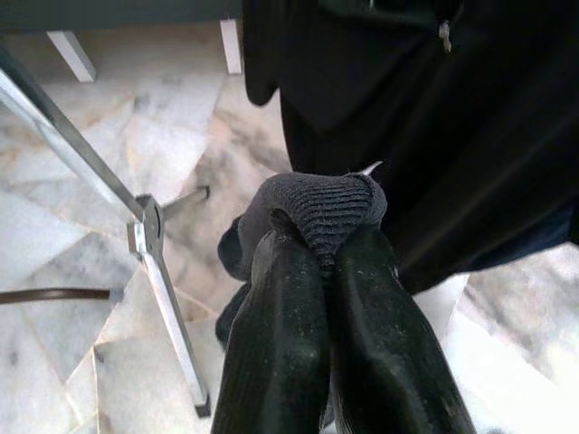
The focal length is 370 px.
Q: Guess how far point (x=78, y=91) is from the lens. I need it in cm.
A: 100.2 cm
Q: I need to know which is nearer the camera, point (x=31, y=111) or point (x=153, y=255).
A: point (x=31, y=111)
Q: Is point (x=106, y=394) less than 100 cm from the camera?
A: yep
Q: As seen in the photo, which lies farther from the camera: point (x=159, y=85) or point (x=66, y=219)?
A: point (x=159, y=85)
Q: Along the viewing direction, how far away is point (x=122, y=141) in cm?
A: 92.9 cm
Q: Compute the norm of the vector from point (x=66, y=219) to point (x=122, y=141). I need it in cm.
A: 23.4 cm
Q: How far apart, point to point, are point (x=159, y=85) and point (x=106, y=394) in cm?
A: 77.1 cm
